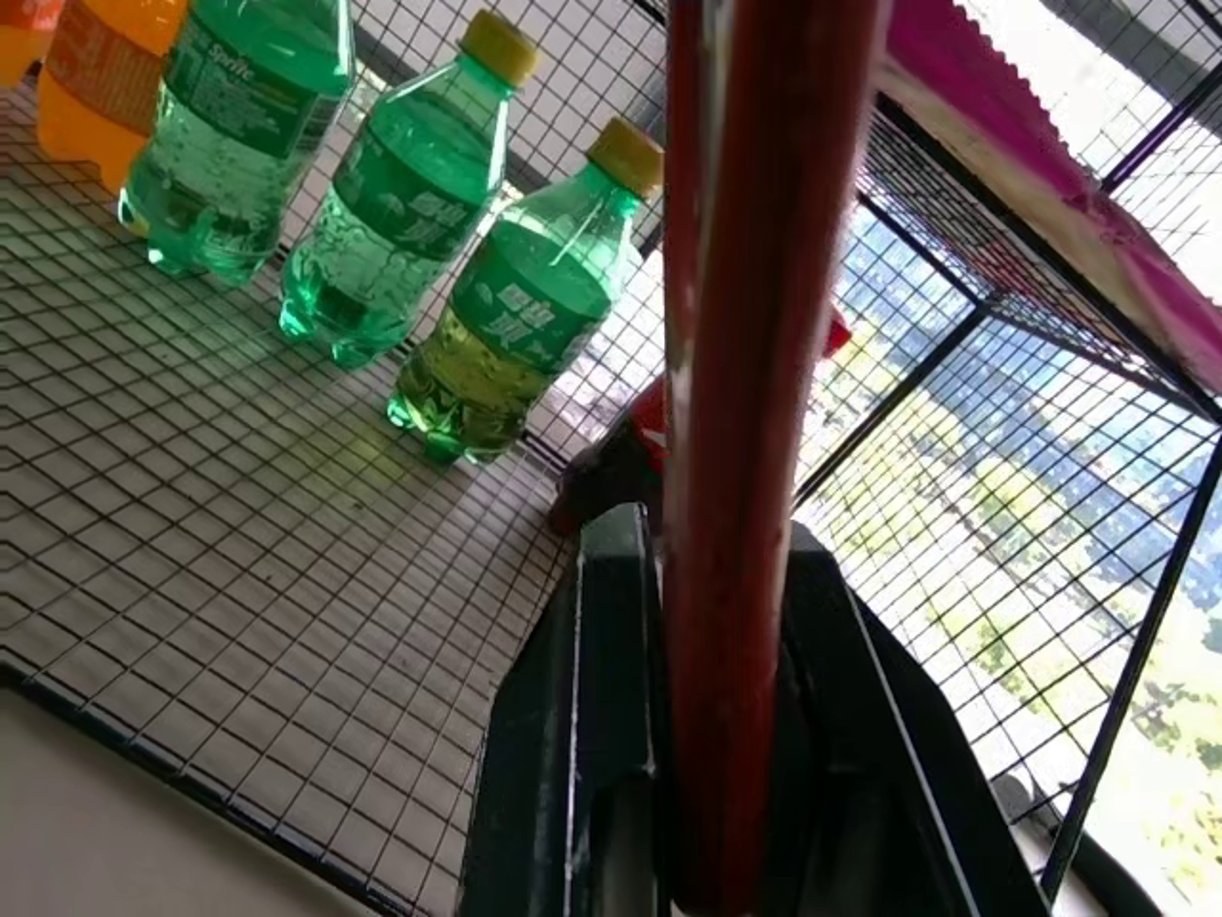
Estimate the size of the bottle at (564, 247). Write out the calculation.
True span ≈ 16.0 cm
Edge pixels: (428, 445), (642, 136)
Span in the image = √((642 - 428)² + (445 - 136)²) = 376 px
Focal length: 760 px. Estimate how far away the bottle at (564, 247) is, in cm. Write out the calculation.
Depth = focal length × true span / span in the image = 760 × 16.0 / 376 = 32.3 cm
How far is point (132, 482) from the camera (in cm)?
21.9
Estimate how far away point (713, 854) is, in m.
0.061
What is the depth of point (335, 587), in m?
0.239
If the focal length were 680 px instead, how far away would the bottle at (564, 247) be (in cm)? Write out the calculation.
Depth = focal length × true span / span in the image = 680 × 16.0 / 376 = 28.9 cm
